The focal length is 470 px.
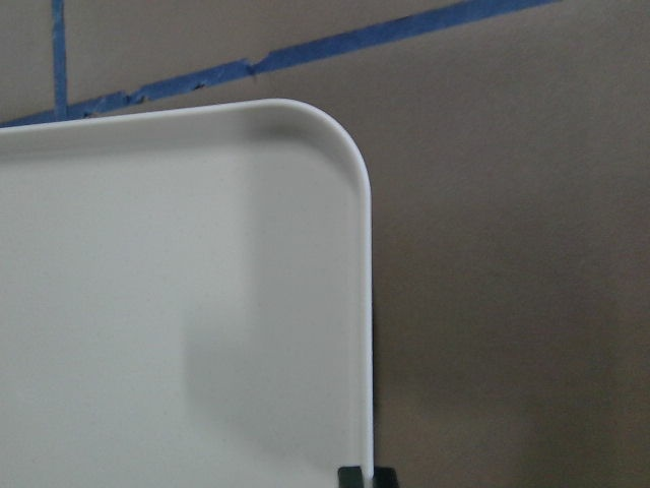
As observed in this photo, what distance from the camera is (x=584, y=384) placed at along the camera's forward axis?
0.181 meters

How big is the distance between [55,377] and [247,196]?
0.128 metres

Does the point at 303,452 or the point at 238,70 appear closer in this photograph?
the point at 303,452

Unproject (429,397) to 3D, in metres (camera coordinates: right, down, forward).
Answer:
(0.044, 0.066, 0.201)

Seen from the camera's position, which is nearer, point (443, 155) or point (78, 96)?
point (443, 155)

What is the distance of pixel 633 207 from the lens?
17.8 cm

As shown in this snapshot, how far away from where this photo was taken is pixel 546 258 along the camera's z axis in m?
0.188

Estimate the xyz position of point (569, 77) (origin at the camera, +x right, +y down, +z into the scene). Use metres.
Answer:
(0.098, -0.066, 0.188)

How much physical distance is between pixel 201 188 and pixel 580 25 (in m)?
0.172

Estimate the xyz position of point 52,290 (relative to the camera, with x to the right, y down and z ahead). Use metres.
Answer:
(-0.132, 0.023, 0.225)

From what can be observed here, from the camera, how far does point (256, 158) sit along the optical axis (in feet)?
0.695

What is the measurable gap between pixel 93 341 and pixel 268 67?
0.156m

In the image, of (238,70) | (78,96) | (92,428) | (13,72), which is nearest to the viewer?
(92,428)

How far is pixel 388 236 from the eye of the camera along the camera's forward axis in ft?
0.689

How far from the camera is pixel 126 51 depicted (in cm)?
26.8

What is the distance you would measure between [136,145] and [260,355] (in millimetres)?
117

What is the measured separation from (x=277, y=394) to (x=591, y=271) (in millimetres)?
135

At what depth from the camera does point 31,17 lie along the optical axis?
296 mm

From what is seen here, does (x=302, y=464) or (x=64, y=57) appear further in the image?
(x=64, y=57)

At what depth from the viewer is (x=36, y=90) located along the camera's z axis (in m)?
0.290

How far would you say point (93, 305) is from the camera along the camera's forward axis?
219 millimetres

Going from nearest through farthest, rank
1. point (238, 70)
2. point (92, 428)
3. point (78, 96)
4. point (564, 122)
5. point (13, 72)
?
point (564, 122) < point (92, 428) < point (238, 70) < point (78, 96) < point (13, 72)

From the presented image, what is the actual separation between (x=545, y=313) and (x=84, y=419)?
210 millimetres
